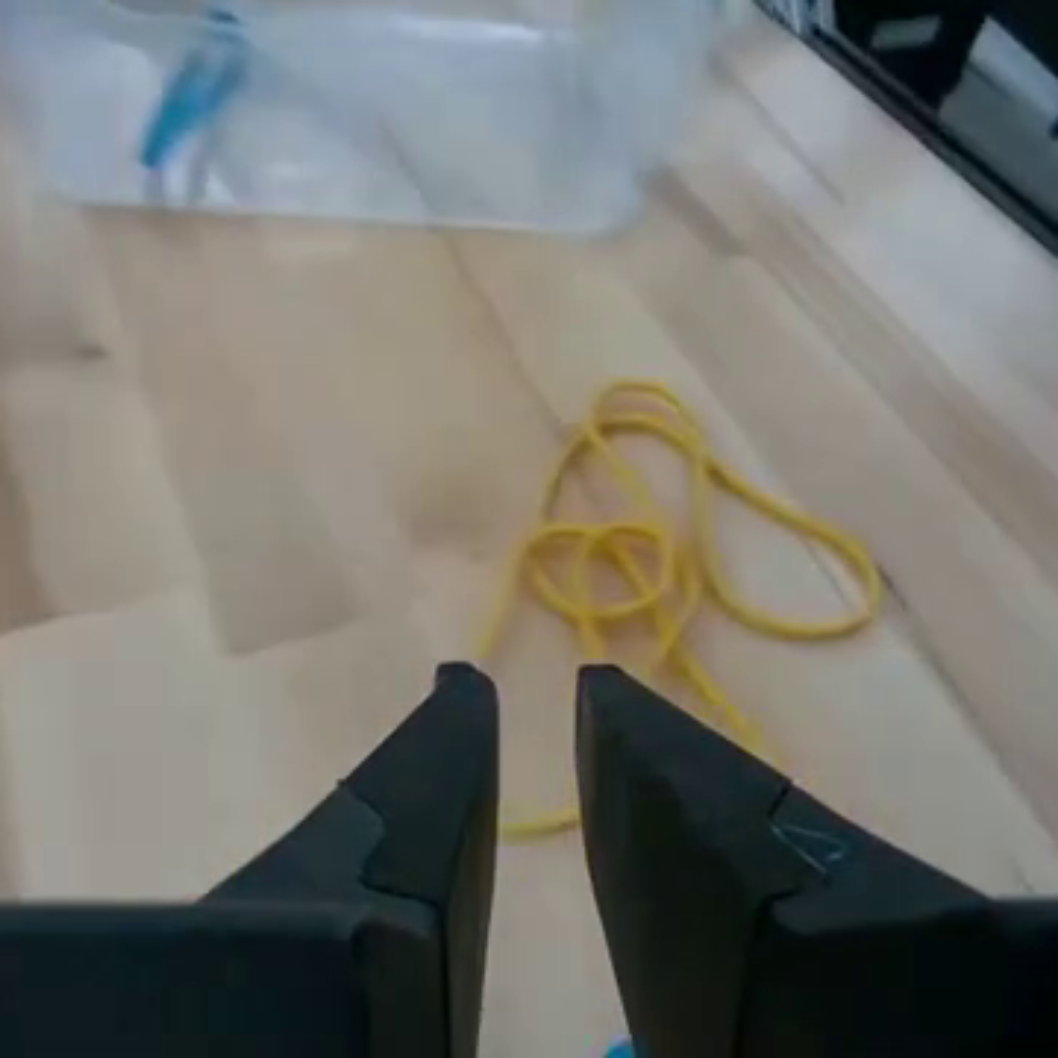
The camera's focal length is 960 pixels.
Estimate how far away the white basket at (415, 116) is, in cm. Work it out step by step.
Physical size ≈ 21.3 cm
Edge pixels: (22, 116), (683, 116)
Apparent size = 683 − 22 = 661 px
Distance = focal length × physical size ÷ apparent size = 960 × 21.3 ÷ 661 = 30.9 cm
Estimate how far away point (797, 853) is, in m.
0.064
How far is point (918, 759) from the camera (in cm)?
18.6
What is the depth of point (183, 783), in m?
0.171
